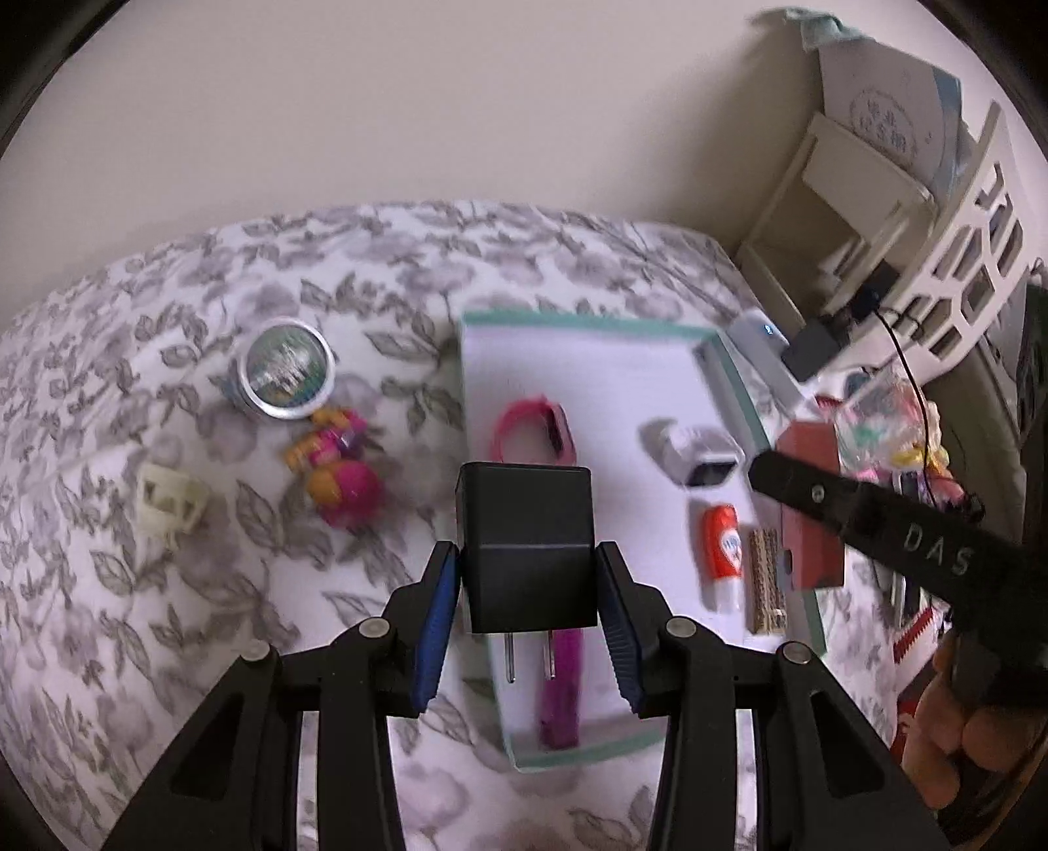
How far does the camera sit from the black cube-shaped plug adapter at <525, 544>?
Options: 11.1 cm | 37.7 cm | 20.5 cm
11.1 cm
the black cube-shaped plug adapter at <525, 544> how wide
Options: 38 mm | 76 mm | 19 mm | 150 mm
38 mm
